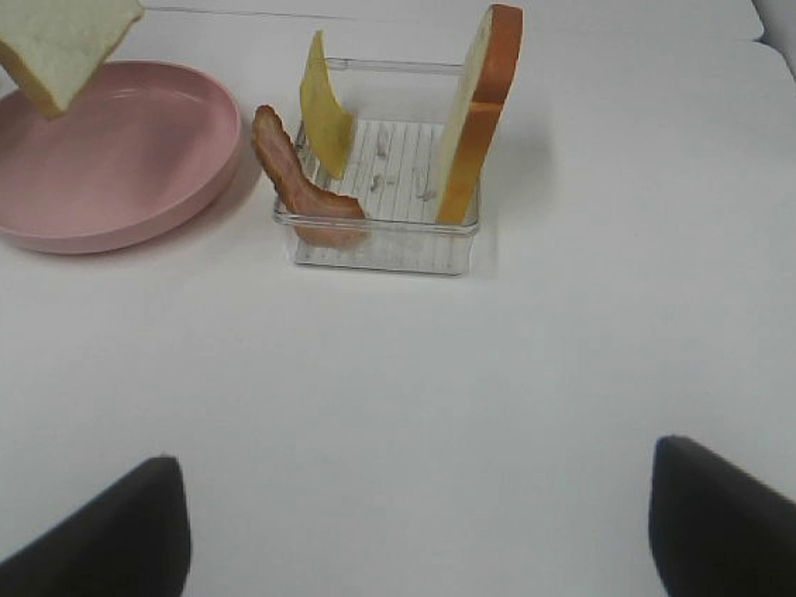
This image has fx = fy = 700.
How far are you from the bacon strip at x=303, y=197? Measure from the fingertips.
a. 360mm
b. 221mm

a

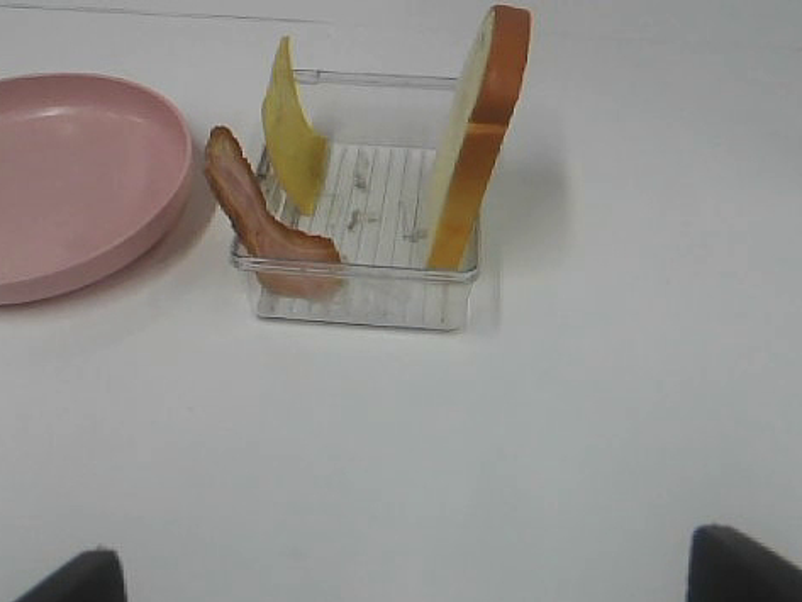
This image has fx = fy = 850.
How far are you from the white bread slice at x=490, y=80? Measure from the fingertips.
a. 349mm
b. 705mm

a

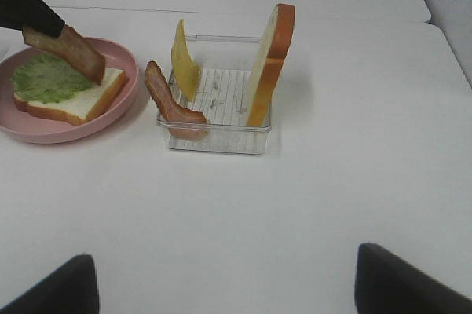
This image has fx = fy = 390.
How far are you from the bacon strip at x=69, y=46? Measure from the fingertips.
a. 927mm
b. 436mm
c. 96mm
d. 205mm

b

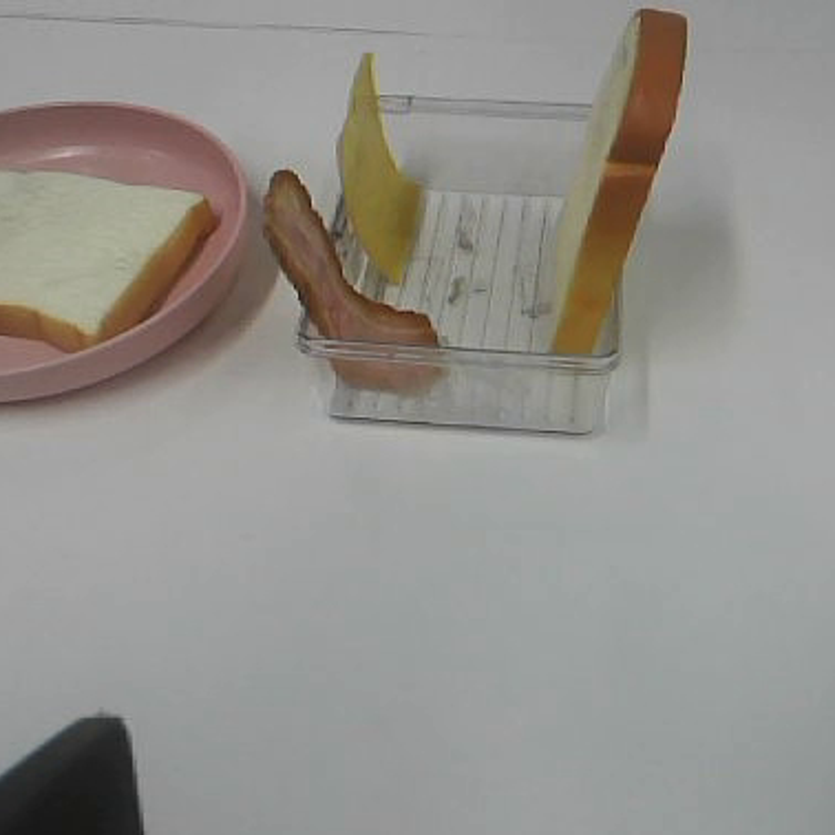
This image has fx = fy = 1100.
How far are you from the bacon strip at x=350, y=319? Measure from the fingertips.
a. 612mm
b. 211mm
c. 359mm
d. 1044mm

c

